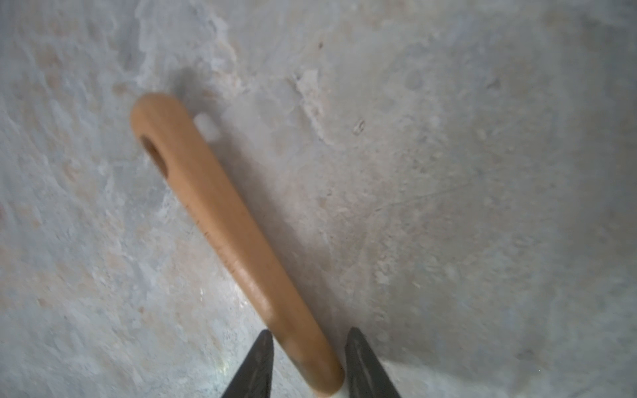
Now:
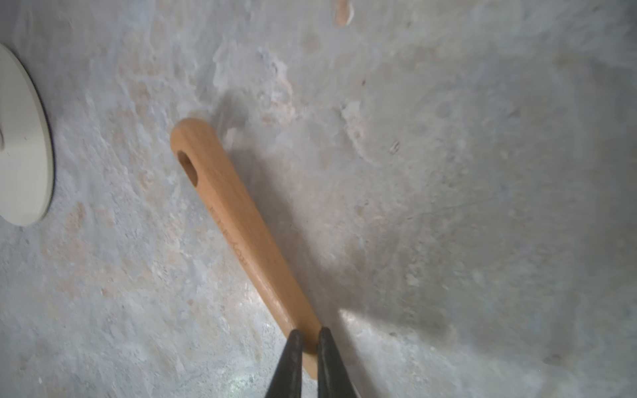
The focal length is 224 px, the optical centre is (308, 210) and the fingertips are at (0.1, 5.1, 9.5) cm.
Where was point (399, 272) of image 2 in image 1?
[368, 269]
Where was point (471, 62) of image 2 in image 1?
[446, 19]
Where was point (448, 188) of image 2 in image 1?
[420, 174]
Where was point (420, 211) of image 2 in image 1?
[389, 201]
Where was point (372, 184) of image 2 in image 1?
[335, 171]
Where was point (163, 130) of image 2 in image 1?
[84, 108]
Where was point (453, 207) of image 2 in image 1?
[425, 196]
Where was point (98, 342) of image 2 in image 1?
[42, 356]
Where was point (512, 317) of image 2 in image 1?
[486, 313]
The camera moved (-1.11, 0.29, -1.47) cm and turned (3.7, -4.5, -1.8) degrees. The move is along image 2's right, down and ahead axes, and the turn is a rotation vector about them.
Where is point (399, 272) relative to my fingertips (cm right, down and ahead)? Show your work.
Same point in image 1: (368, 269)
Lens distortion: small
With the camera's turn undone = (368, 269) rotated by (-3.7, 4.5, 1.8) degrees = (387, 289)
Shift in y = 289 - 272 = 17 px
Pixels from centre = 289 - 210 = 79 px
Depth = (focal length · move down - pixels from centre · move ahead) / shift = (224 · 0.29 - 79 · (-1.47)) / 17 = (64.96 - (-116.13)) / 17 = 181.09 / 17 = 10.7 cm
Right of the camera ≈ 4.3 cm
Down from the camera ≈ 2.7 cm
From the fingertips = (right, down, depth) - fingertips = (4.3, 2.7, 10.7) - (0.1, 5.1, 9.5) = (4.2, -2.4, 1.2) cm
Would closing now pinch that exact spot? no
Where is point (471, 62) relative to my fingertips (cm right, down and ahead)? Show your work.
Same point in image 1: (446, 19)
Lens distortion: small
With the camera's turn undone = (446, 19) rotated by (-3.7, 4.5, 1.8) degrees = (469, 38)
Shift in y = 38 - 62 = -24 px
Pixels from centre = 38 - 210 = -172 px
Depth = (focal length · move down - pixels from centre · move ahead) / shift = (224 · 0.29 - (-172) · (-1.47)) / (-24) = (64.96 - 252.84) / (-24) = -187.88 / (-24) = 7.8 cm
Right of the camera ≈ 5.7 cm
Down from the camera ≈ -4.8 cm
From the fingertips = (right, down, depth) - fingertips = (5.7, -4.8, 7.8) - (0.1, 5.1, 9.5) = (5.6, -9.9, -1.7) cm
Would closing now pinch that exact spot? no
